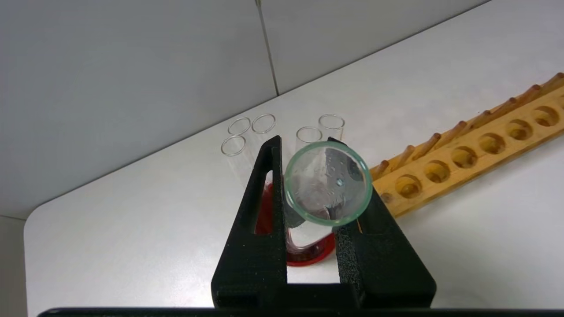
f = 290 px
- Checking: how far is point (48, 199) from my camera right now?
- Its depth is about 39.0 centimeters.
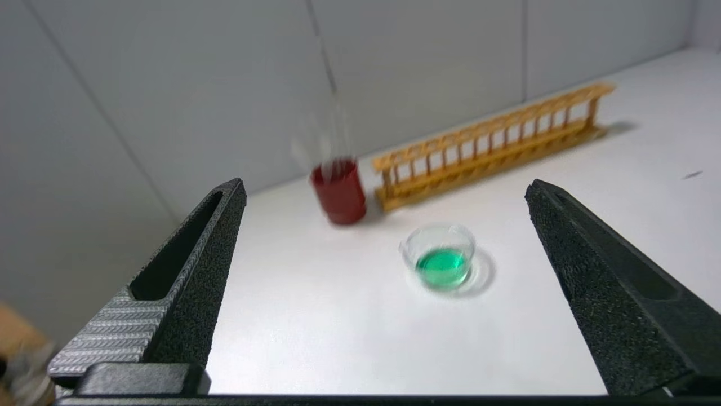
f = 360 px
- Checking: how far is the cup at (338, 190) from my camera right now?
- Its depth is about 55.6 centimeters.
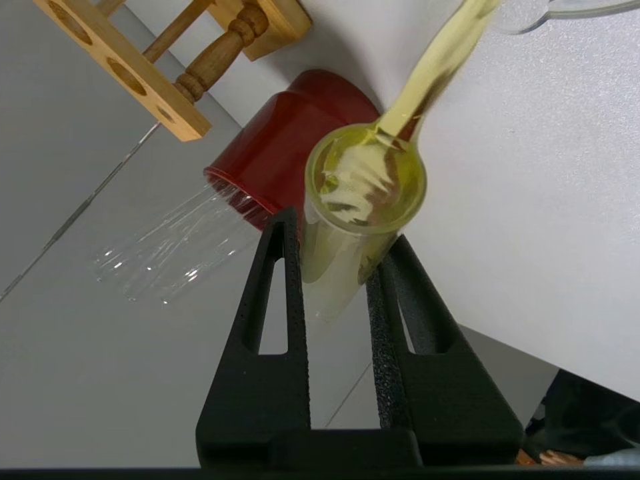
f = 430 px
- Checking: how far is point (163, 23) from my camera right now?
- Its depth is about 34.4 centimeters.
